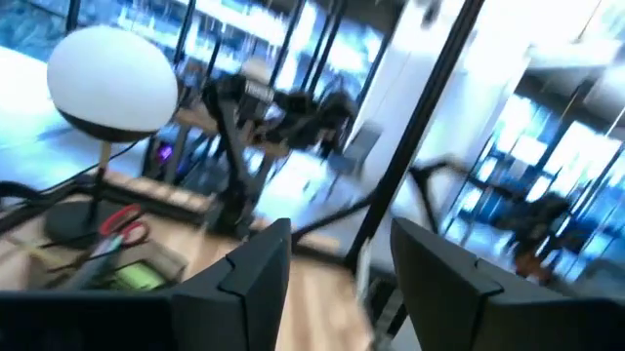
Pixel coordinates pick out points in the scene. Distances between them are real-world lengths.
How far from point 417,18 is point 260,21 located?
80.38 inches

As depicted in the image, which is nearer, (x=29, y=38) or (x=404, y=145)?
(x=404, y=145)

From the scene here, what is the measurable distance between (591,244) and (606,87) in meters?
1.762

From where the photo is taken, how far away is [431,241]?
0.084 m

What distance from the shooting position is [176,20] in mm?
3898

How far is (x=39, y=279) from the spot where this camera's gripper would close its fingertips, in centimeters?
52.0

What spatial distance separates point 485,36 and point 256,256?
4440mm

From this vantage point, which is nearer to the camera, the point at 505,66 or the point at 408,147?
the point at 408,147

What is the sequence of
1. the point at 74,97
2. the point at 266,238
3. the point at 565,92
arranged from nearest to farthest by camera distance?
the point at 266,238, the point at 74,97, the point at 565,92

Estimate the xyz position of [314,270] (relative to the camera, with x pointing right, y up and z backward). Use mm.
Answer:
(1, -247, -845)

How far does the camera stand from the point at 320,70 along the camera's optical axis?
4220mm

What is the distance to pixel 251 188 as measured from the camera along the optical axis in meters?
0.790

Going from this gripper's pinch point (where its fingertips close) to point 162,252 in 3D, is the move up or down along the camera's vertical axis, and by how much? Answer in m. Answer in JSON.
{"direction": "down", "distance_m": 0.126}

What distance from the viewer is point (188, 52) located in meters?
4.031

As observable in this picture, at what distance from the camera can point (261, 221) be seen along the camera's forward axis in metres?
0.961

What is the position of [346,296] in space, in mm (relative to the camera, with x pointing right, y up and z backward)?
(79, -296, -786)

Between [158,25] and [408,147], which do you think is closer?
[408,147]

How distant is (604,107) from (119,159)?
5.129 meters

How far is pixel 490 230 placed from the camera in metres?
3.580

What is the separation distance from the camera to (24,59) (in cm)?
390.2

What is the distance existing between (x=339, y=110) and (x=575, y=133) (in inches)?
168.20

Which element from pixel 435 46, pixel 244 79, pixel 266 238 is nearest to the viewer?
pixel 266 238

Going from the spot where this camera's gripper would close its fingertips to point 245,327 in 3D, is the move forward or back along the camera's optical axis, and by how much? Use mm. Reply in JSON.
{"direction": "back", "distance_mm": 51}

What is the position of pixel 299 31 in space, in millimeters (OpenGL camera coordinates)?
(-197, 1908, -4089)

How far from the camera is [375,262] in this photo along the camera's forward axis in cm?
94.1

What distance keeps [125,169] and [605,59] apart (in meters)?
4.615

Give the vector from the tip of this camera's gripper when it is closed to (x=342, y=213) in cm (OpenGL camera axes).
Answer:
(6.5, -7.5, -75.3)
